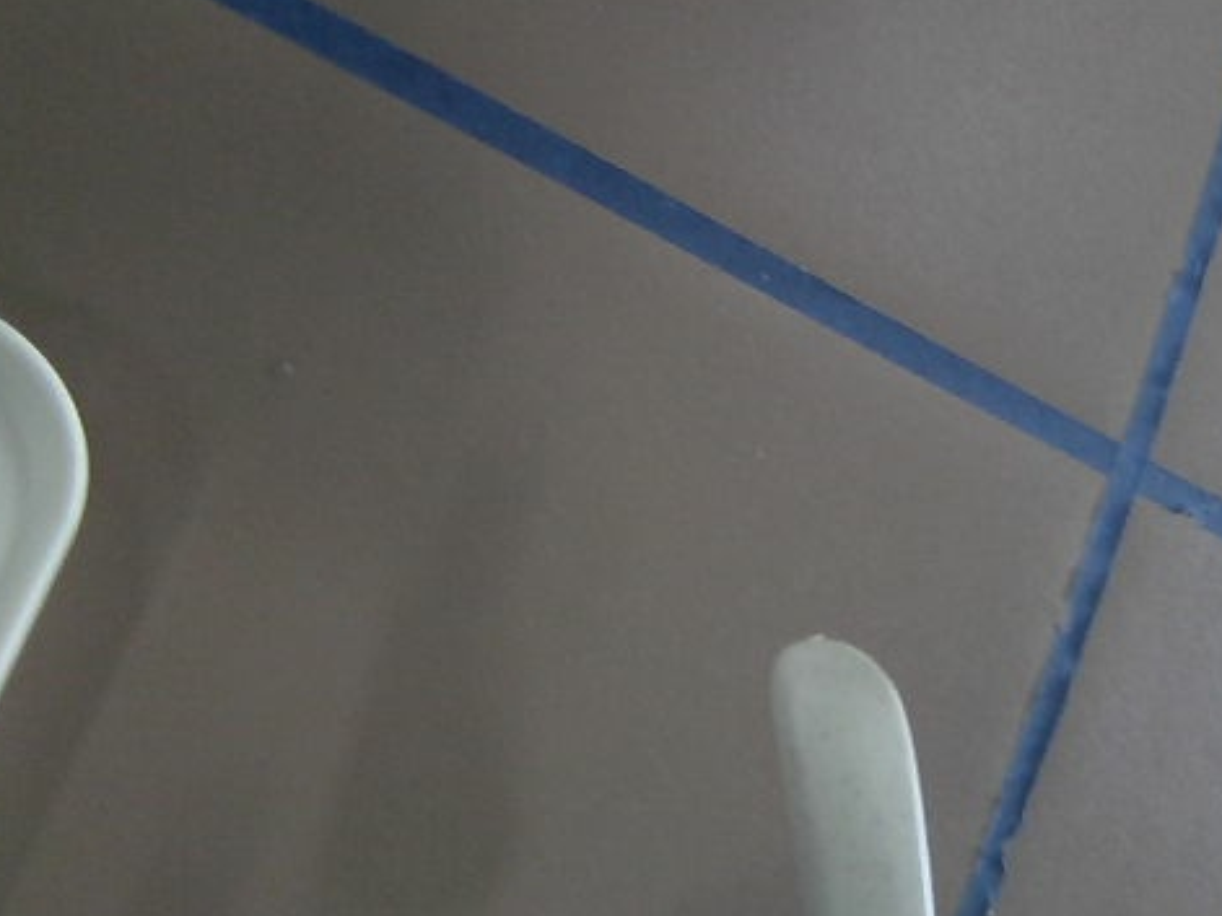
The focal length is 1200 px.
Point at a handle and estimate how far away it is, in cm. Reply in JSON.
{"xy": [854, 839], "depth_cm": 14.3}
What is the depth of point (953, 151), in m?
0.305
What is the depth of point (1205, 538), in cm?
33.2
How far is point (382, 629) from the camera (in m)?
0.245
